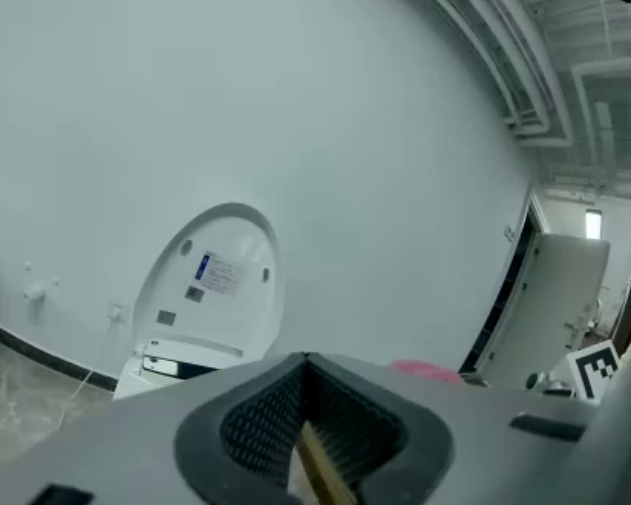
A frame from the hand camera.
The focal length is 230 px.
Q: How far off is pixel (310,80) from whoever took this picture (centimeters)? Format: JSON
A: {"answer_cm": 79.7}
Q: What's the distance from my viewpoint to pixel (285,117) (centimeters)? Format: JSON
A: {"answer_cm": 79.8}
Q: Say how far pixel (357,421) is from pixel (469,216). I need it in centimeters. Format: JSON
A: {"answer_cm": 167.3}
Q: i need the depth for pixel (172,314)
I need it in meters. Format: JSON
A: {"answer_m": 0.595}
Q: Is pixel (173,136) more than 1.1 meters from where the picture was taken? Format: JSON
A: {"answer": false}
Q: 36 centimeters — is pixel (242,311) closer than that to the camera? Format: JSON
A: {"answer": false}
